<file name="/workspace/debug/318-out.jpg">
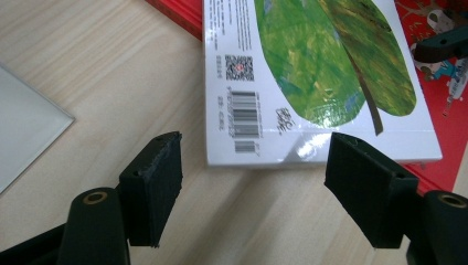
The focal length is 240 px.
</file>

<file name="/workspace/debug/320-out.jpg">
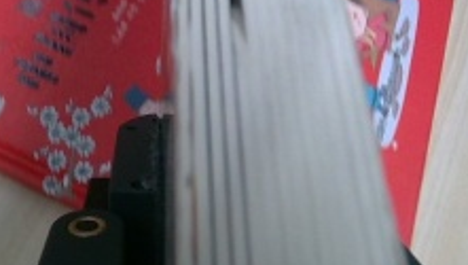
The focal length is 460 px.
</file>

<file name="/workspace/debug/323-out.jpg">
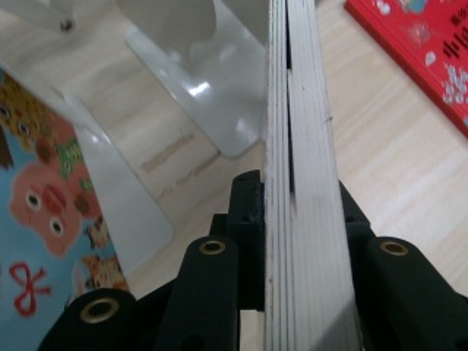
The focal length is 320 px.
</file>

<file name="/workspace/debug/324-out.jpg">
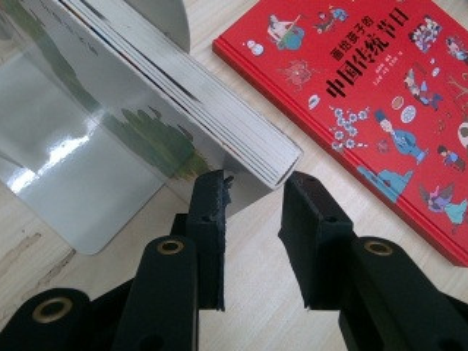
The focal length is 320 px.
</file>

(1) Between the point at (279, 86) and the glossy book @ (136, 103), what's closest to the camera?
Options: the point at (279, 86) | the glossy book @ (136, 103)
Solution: the glossy book @ (136, 103)
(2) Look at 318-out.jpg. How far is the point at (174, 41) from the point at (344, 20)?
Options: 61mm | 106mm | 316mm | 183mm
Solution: 106mm
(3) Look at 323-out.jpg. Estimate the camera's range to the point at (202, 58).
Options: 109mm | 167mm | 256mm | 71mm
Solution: 256mm
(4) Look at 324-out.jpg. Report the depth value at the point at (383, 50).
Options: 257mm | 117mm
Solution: 257mm
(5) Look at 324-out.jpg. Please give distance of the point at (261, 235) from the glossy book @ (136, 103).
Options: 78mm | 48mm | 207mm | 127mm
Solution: 127mm
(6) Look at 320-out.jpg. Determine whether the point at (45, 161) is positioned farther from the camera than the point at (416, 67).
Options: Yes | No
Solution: No
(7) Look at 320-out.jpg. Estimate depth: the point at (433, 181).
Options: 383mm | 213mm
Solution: 213mm
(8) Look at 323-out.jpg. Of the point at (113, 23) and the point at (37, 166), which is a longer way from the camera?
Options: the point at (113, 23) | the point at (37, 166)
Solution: the point at (113, 23)
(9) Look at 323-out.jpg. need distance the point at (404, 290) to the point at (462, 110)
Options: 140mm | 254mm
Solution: 254mm
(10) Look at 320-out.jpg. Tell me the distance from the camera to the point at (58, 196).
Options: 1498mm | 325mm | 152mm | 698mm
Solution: 152mm
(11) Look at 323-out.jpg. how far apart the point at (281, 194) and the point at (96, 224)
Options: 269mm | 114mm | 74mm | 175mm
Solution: 175mm
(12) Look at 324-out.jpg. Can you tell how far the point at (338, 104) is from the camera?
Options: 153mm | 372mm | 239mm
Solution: 239mm
